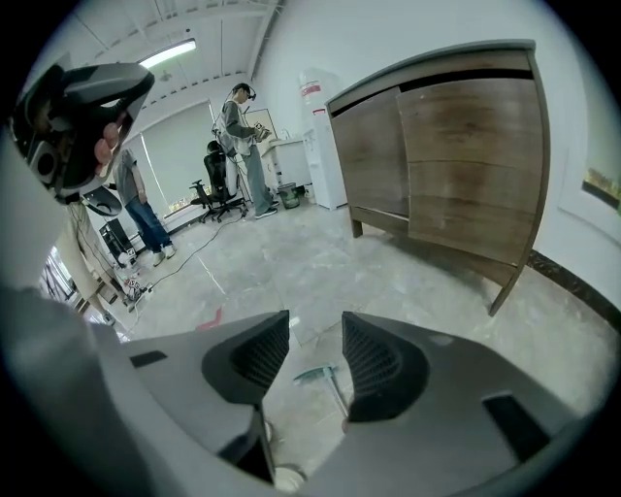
What depth does the camera see the spot at (249, 297) at?
A) 44 centimeters B) 67 centimeters
B

What depth does the camera see the spot at (207, 289) at?
A) 118 centimeters B) 79 centimeters C) 264 centimeters D) 177 centimeters
B

What depth does the camera see the spot at (383, 146) at?
A) 46 centimeters B) 89 centimeters
A

What depth does the camera see the spot at (375, 284) at?
A) 139 centimeters B) 89 centimeters C) 36 centimeters D) 57 centimeters
D

What depth does the camera see the spot at (324, 360) at?
A) 26 centimeters B) 77 centimeters C) 54 centimeters D) 37 centimeters
D

What depth does the camera see the spot at (307, 173) at?
A) 188 centimeters B) 409 centimeters
A

how far is it the spot at (249, 297) to the spot at (307, 173)
A) 174 centimeters B) 276 centimeters
A

